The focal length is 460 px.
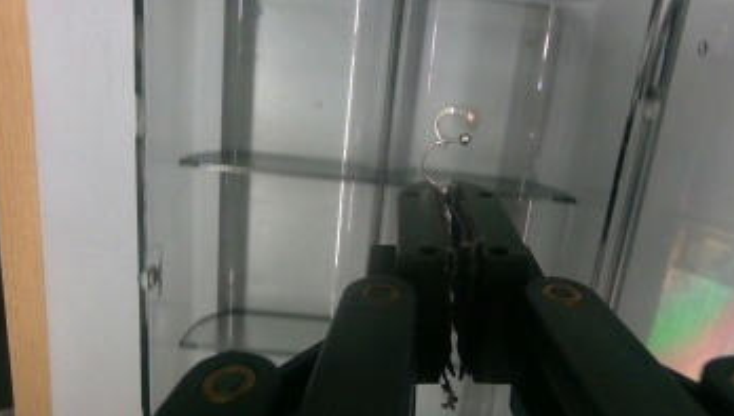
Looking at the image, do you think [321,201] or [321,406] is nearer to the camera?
[321,406]

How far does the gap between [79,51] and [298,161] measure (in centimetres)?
7.8

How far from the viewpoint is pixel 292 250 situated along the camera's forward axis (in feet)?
0.547

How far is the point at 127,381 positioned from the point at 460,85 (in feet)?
0.549

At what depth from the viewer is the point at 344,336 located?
0.206 feet

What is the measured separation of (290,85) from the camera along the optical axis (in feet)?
0.500

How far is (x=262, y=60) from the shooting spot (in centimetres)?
15.1

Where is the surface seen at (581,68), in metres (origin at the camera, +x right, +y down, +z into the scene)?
(0.072, -0.047, 0.148)

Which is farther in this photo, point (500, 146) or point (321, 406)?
point (500, 146)

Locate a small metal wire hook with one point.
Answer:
(437, 127)

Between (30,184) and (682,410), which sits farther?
(30,184)

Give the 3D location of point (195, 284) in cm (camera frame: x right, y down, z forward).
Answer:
(-6.2, 2.8, 17.1)

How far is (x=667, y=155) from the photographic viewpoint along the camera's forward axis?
0.154 meters

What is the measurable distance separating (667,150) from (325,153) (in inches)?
4.73

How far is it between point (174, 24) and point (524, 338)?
141 millimetres

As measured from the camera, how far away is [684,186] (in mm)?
157

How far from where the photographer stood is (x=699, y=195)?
15.8 centimetres

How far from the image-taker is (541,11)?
14.4 centimetres
